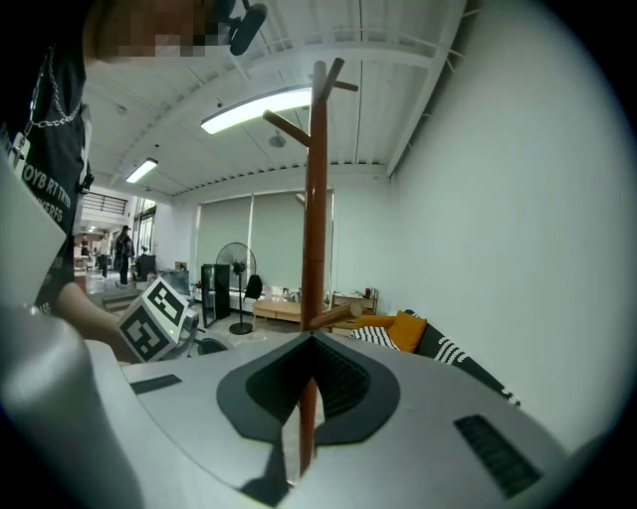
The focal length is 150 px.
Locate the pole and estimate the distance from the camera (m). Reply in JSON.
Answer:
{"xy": [315, 200], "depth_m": 0.168}

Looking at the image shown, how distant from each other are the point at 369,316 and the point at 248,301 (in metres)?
1.963

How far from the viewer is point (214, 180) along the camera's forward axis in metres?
2.433

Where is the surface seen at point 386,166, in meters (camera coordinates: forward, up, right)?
(2.023, 1.408, 1.086)

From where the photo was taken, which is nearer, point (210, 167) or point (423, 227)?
point (423, 227)

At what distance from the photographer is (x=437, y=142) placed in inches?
35.34

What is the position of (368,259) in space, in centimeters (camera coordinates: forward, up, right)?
(209.5, -5.2, 74.2)

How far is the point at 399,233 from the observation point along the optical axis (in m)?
1.953

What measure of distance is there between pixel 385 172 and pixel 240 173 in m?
2.449

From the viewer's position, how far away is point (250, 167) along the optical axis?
2155 mm

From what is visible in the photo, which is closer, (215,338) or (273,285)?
(215,338)

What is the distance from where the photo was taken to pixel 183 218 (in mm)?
2739

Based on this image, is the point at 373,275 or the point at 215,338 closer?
the point at 215,338

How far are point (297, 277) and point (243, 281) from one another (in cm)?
92.1

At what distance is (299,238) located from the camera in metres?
2.381

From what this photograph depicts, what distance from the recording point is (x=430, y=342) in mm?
912

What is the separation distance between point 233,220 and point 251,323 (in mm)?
1871

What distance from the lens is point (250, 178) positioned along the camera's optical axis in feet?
7.984
